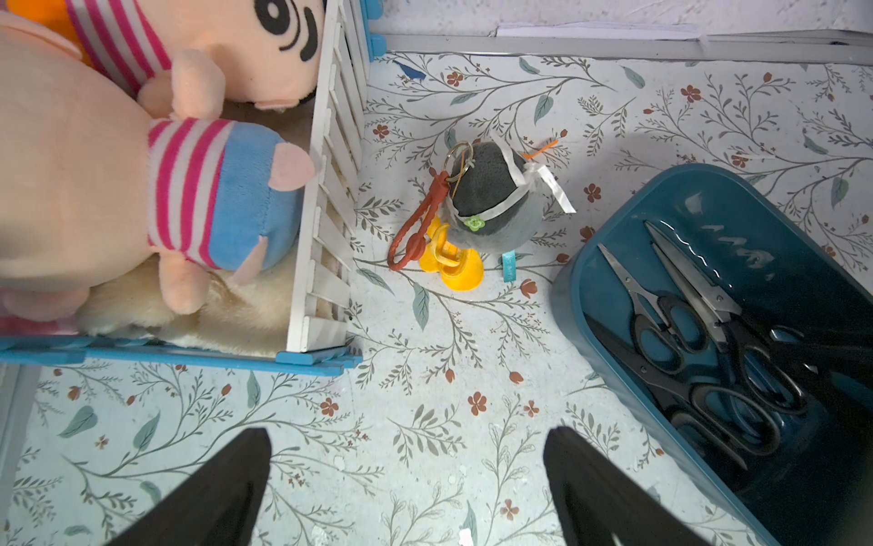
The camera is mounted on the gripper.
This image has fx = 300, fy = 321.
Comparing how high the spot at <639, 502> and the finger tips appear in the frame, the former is lower.
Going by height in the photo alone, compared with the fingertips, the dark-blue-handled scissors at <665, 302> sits higher.
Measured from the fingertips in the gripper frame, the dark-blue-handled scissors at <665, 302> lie 0.211 meters right, 0.051 meters down and 0.155 meters forward.
